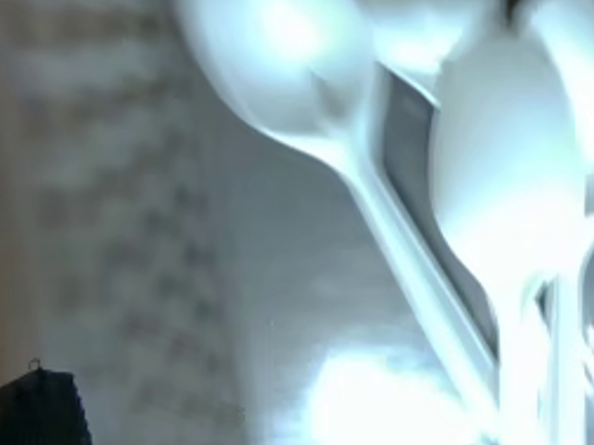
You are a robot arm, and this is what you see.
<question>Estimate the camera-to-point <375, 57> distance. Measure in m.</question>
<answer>0.184 meters</answer>
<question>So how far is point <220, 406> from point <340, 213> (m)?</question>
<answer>0.062 meters</answer>
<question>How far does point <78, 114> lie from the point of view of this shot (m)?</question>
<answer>0.203 meters</answer>
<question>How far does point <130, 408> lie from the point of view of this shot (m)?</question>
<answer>0.221 meters</answer>
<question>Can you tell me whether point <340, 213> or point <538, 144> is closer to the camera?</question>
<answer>point <538, 144></answer>
